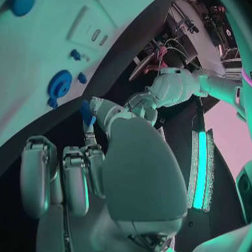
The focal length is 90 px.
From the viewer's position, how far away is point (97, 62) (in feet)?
0.797

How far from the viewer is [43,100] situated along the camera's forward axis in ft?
0.444

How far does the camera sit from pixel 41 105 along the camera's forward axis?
13.8 centimetres

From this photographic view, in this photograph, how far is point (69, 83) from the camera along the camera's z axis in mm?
165

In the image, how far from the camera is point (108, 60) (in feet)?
0.990

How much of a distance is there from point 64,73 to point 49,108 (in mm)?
97

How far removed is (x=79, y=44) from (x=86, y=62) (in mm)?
69

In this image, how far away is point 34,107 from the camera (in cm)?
11.7

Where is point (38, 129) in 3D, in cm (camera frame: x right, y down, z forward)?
(-26.3, 0.2, 18.4)

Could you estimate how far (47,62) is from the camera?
0.093m

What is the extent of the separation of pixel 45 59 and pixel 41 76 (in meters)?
0.028

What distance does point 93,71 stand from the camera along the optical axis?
0.885 ft

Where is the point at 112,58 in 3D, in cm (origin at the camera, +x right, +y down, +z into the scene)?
(-4.5, -21.7, 32.1)

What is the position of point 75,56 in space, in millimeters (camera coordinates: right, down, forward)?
(-89, -109, 132)

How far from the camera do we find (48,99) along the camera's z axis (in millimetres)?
149

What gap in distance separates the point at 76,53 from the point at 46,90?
8.6 cm

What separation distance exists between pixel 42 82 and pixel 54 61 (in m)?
0.036
